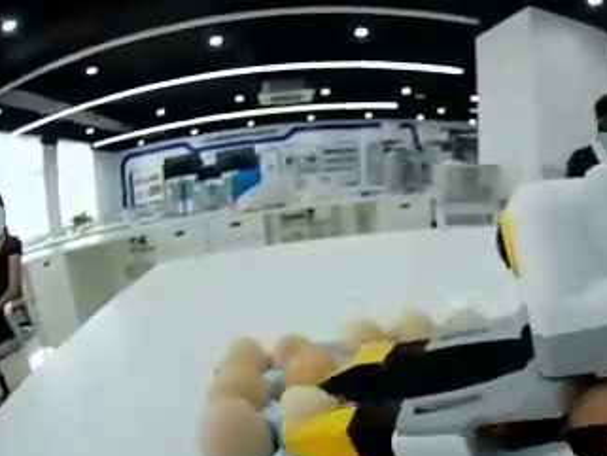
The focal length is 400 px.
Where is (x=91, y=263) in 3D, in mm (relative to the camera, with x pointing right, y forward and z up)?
(-1809, 3053, -178)

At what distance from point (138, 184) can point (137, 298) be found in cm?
627.5

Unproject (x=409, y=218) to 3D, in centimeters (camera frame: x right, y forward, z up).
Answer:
(77.4, 290.5, 7.8)

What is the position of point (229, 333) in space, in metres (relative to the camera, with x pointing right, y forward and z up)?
(-0.094, 0.479, -0.124)

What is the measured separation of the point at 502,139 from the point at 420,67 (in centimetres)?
221.6

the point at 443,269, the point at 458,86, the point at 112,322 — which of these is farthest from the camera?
the point at 458,86

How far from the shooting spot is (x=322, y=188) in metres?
3.62

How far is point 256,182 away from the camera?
3.85 metres

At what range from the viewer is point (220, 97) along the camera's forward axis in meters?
6.33

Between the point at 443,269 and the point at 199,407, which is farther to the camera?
the point at 443,269

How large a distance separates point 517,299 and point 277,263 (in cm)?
52.5

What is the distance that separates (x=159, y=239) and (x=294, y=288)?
2.42 meters

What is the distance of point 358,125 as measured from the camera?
6114 millimetres

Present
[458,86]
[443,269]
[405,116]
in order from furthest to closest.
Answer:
[405,116] → [458,86] → [443,269]

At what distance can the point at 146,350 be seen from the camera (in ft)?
1.50

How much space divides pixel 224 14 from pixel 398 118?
3386 millimetres

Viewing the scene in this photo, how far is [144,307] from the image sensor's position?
0.67 metres

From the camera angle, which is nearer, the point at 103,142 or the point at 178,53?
the point at 178,53

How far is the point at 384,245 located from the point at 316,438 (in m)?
0.85

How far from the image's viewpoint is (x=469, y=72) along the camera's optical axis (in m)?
5.39

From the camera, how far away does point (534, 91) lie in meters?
3.03

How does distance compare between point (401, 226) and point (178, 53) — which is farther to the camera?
point (178, 53)

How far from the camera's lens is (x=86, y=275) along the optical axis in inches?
116.27
